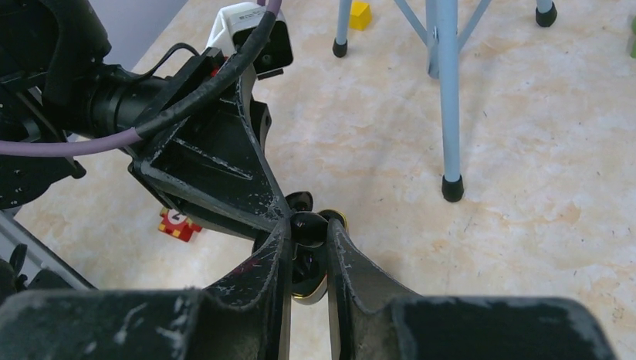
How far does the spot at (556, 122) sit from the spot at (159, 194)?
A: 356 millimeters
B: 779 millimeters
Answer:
A
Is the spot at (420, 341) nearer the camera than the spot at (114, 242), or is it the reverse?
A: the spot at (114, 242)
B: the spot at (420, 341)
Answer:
B
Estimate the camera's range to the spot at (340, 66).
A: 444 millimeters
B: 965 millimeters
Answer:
A
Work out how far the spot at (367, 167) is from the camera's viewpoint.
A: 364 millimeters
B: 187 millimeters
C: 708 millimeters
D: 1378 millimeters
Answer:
A
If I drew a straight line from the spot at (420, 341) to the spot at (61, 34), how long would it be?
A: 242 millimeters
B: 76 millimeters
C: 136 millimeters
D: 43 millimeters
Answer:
A
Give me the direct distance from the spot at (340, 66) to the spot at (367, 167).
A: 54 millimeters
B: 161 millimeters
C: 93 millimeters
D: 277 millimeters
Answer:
B
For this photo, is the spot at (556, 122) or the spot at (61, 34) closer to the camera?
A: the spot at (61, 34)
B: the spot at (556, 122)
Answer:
A
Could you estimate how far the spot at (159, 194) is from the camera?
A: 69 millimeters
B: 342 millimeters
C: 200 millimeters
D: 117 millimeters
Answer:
C
